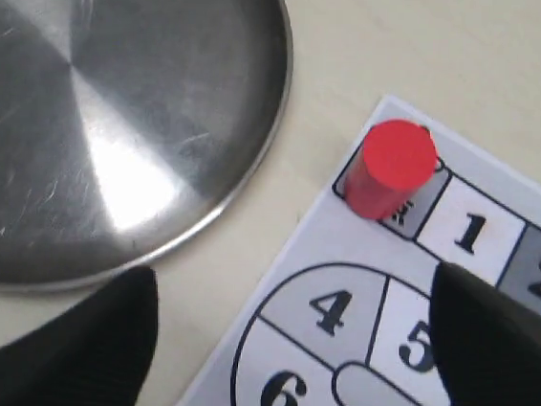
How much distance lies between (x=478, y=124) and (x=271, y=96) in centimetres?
12.4

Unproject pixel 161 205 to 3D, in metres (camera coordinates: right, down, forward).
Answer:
(-0.059, 0.001, 0.255)

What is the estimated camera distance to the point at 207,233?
256mm

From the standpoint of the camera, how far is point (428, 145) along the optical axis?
0.214 m

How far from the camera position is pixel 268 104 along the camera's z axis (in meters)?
0.269

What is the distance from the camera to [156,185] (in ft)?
0.849

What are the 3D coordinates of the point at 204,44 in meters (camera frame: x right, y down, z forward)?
(-0.041, -0.097, 0.287)

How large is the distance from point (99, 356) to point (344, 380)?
173mm

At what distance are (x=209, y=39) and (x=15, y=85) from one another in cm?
11.5

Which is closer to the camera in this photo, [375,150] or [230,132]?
[375,150]

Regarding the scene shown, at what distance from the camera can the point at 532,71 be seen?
0.952ft

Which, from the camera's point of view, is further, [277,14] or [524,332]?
[277,14]

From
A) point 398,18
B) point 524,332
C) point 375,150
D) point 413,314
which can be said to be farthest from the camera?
point 398,18

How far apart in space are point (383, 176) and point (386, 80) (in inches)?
3.99

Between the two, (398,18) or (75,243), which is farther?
(398,18)

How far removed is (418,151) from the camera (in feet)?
0.698

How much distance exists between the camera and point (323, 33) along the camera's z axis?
11.64 inches

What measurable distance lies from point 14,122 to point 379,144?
0.201m

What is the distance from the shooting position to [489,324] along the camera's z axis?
0.289ft

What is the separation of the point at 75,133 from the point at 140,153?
3.8 cm

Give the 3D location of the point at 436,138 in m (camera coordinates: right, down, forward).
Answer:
(0.097, -0.038, 0.275)

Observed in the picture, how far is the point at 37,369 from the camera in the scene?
7.0 cm

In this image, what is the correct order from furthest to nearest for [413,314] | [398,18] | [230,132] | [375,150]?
[398,18], [230,132], [413,314], [375,150]
